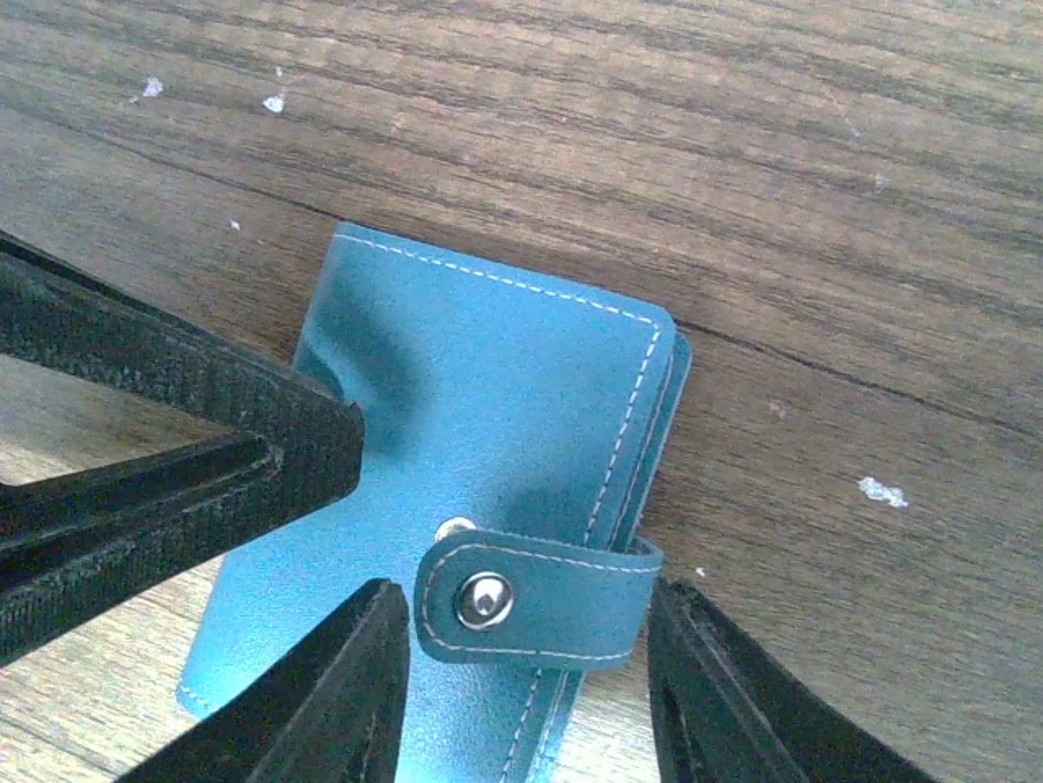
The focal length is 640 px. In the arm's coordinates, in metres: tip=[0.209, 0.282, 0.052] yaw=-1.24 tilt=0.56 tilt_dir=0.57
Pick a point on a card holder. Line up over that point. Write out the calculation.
Card holder: at (489, 392)
Where the gripper would land: (536, 608)
Gap right in the image: about -0.010 m
Gap up in the image: about 0.036 m
Image right, in the arm's axes = (cos(yaw), sin(yaw)) = (cos(-1.24), sin(-1.24)) = (0.325, -0.946)
Image up, in the arm's axes = (-sin(yaw), cos(yaw)) = (0.946, 0.325)
Move = gap right * image right + gap up * image up = -0.010 * (0.325, -0.946) + 0.036 * (0.946, 0.325) = (0.031, 0.021) m
New position = tip + move = (0.209, 0.282) + (0.031, 0.021) = (0.240, 0.303) m
Length of the move = sqrt(0.031^2 + 0.021^2) = 0.037 m
Already lined up (within 0.02 m)? 0.037 >= 0.02, so no
